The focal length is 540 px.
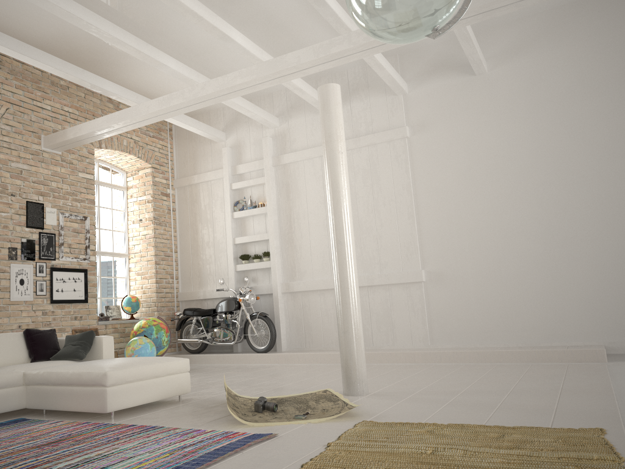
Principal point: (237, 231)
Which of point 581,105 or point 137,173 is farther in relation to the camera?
point 137,173

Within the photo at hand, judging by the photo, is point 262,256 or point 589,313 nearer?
point 589,313

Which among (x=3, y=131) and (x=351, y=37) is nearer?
(x=351, y=37)

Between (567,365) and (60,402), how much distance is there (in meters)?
5.74

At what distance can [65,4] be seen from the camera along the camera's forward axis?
5.75m

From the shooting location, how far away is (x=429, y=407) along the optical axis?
4331 millimetres

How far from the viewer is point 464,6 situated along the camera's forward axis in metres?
2.26

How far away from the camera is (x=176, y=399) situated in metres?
5.57

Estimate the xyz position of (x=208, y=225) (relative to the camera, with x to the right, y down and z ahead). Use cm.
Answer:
(-55, -13, 1037)

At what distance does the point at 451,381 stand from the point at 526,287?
8.41ft

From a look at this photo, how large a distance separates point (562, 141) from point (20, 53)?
7119 millimetres

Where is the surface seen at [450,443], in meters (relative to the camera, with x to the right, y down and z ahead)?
(1.24, 1.23, 3.18)

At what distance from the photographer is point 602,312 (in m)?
6.92

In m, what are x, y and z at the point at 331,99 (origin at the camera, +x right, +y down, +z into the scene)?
(0.96, -1.34, 5.55)

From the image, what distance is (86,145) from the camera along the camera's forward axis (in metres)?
9.01

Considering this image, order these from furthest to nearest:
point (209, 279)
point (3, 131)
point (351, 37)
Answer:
point (209, 279) → point (3, 131) → point (351, 37)

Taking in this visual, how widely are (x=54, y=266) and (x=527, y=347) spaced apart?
672 centimetres

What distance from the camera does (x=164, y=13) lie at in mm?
7147

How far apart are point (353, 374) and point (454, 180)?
417 centimetres

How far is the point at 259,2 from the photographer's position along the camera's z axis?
23.0 ft

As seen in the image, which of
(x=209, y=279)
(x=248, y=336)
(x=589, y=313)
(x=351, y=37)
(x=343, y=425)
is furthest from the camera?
(x=209, y=279)

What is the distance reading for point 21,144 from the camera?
7.93 m

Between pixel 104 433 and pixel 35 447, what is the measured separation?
1.65 ft
